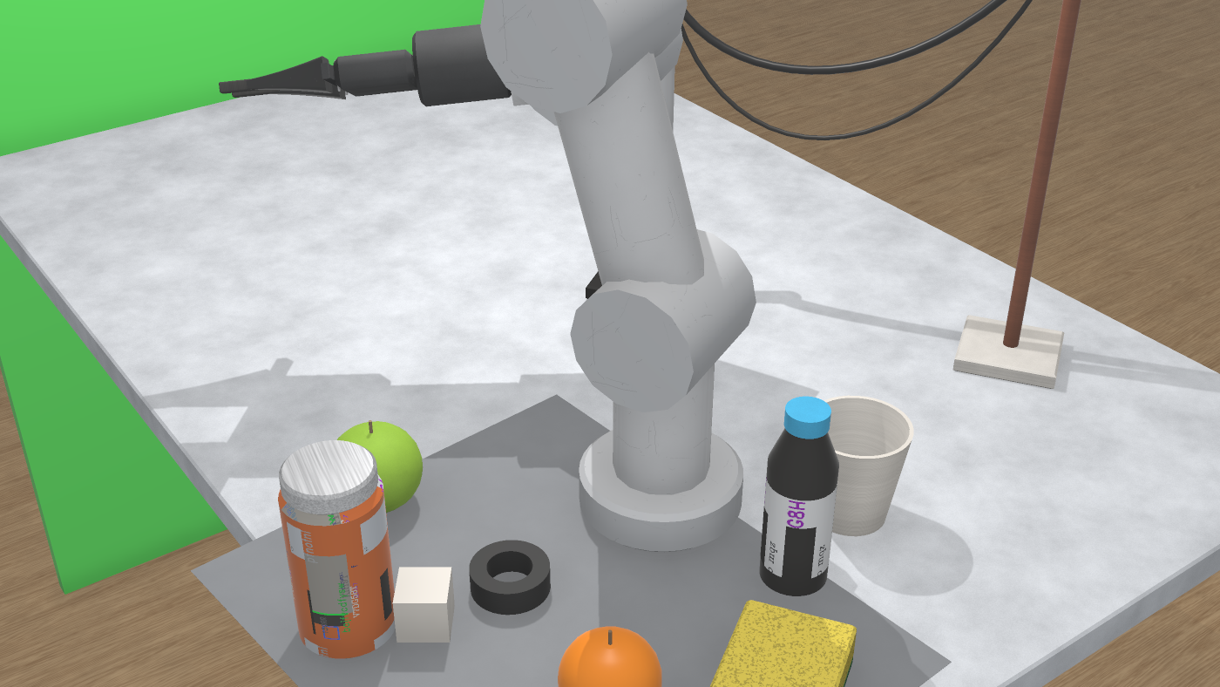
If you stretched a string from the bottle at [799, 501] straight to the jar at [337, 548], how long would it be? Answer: roughly 30.1 cm
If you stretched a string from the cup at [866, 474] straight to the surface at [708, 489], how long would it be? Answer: roughly 11.5 cm
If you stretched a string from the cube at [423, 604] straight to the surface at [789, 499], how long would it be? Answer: roughly 25.1 cm
